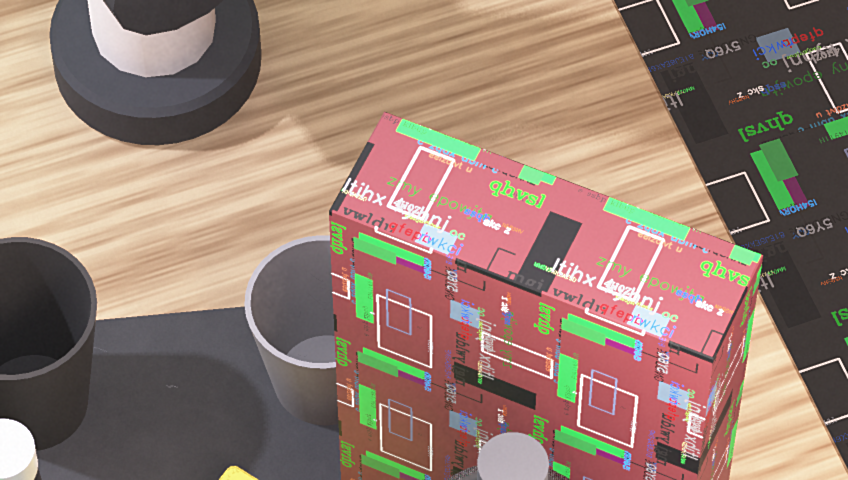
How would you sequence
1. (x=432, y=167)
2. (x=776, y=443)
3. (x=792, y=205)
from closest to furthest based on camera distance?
(x=432, y=167)
(x=776, y=443)
(x=792, y=205)

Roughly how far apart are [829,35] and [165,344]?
3.302 ft

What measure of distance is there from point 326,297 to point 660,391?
32.9 cm

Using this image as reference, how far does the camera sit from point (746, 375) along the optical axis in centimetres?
186.0

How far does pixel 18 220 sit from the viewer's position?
1.91 meters

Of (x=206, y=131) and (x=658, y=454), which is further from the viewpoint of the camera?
(x=206, y=131)

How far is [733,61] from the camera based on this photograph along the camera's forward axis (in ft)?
8.95

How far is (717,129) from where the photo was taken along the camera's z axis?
8.841 feet

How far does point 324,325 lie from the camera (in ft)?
6.10

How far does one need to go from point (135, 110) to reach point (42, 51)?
9.1 cm

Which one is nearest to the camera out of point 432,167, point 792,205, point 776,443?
point 432,167

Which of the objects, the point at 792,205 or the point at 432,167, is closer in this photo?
the point at 432,167

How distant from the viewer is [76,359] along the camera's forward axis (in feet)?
5.78

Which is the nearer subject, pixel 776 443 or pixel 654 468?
pixel 654 468

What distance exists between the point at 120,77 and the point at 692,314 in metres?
0.50

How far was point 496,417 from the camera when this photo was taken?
1.64m

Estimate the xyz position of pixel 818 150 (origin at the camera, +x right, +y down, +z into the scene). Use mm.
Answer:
(301, -68, 2685)

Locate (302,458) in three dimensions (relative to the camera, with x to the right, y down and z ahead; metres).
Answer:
(-0.063, 0.114, 1.832)

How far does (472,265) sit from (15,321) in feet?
1.25

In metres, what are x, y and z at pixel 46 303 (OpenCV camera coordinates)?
(-0.195, 0.033, 1.824)

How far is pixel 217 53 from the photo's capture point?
1.93 meters

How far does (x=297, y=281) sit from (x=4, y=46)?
0.26m

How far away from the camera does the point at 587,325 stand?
1.54m
